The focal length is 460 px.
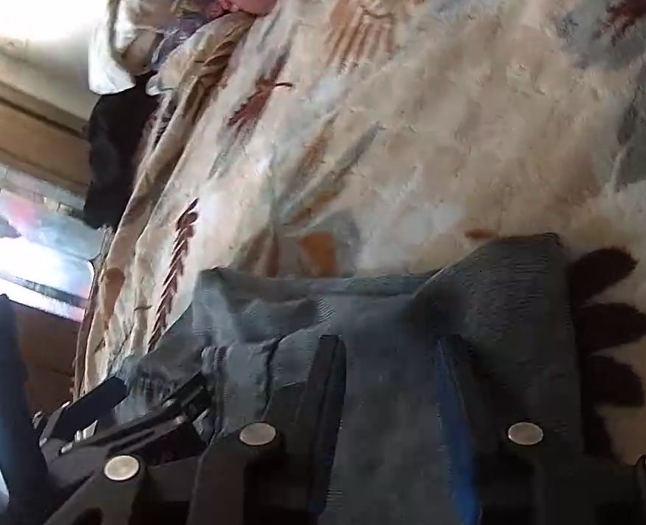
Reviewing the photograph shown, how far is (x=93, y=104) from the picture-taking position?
49.40 inches

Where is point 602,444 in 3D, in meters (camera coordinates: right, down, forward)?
(0.070, 0.049, 0.094)

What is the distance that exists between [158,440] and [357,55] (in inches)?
9.56

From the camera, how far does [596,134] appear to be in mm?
118

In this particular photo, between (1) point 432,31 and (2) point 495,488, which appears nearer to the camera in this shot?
(2) point 495,488

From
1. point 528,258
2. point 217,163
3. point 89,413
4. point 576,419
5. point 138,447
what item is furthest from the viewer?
point 217,163

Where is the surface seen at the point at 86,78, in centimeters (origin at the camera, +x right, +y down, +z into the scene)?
(-74.7, -54.0, 117.9)

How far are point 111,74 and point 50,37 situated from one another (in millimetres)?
561

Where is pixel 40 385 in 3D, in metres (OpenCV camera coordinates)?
(-0.781, 0.344, 1.036)

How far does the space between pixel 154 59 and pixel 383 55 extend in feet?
2.106

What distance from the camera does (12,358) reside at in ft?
0.510

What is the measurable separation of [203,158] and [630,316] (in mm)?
453

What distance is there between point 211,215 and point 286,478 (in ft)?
1.089

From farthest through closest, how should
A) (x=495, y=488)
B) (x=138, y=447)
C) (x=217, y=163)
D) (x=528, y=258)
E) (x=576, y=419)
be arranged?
(x=217, y=163)
(x=138, y=447)
(x=528, y=258)
(x=576, y=419)
(x=495, y=488)

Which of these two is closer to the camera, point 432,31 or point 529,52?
point 529,52

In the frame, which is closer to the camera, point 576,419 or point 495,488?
point 495,488

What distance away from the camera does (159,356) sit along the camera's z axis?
0.292 meters

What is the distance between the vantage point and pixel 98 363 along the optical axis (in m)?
0.626

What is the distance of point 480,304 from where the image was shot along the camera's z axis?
11.7 centimetres

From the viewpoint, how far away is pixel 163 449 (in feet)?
0.623

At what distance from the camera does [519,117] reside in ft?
0.479

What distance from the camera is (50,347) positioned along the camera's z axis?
42.41 inches

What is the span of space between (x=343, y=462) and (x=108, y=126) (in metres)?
0.867
